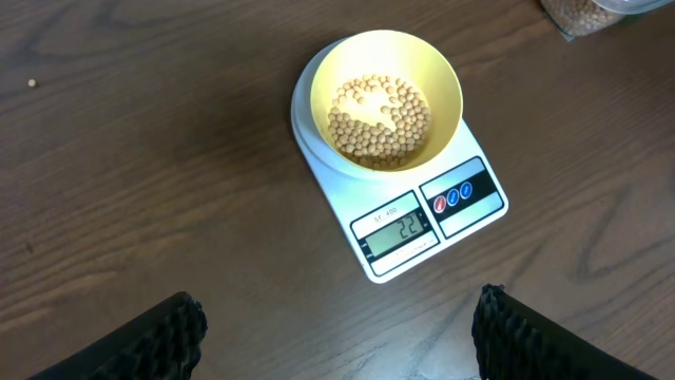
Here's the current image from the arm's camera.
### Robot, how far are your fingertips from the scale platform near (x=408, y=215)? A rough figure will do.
Approx. 23 cm.

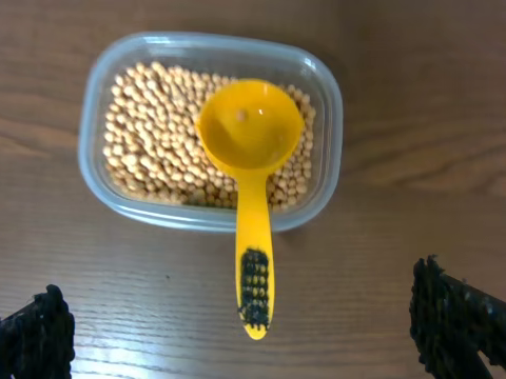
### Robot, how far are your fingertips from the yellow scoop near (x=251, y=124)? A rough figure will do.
Approx. 16 cm.

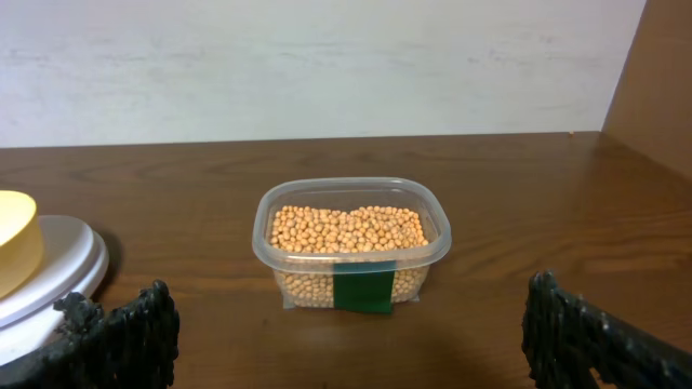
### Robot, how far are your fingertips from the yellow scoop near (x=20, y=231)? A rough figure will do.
Approx. 29 cm.

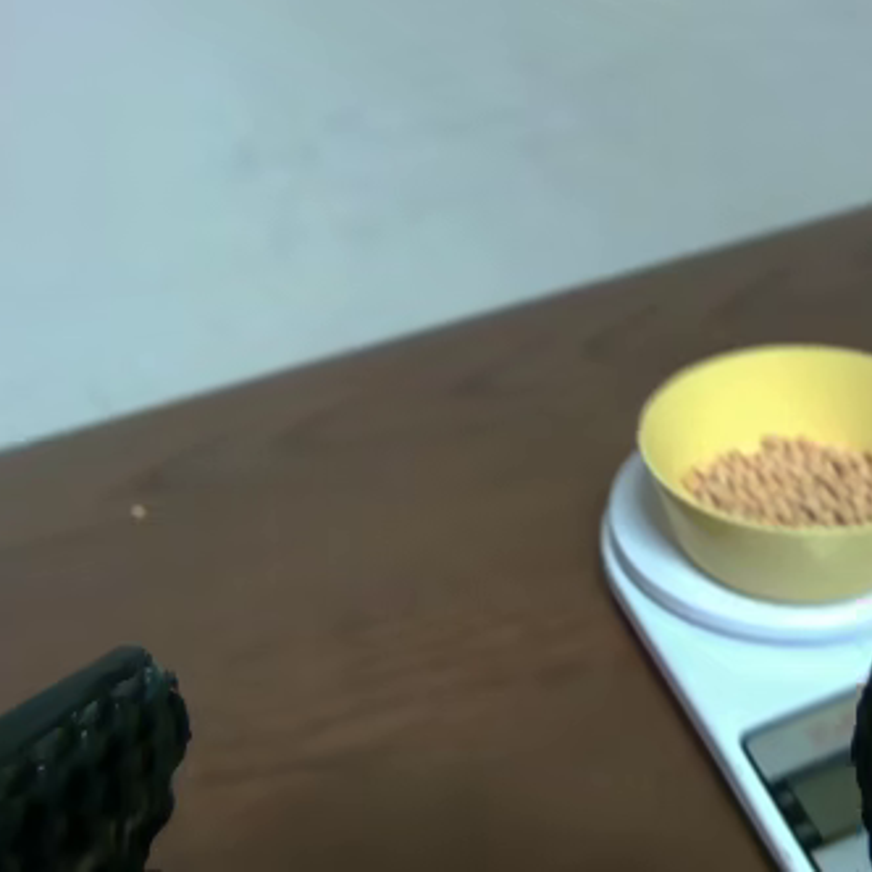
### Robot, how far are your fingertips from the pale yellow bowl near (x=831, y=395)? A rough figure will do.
Approx. 30 cm.

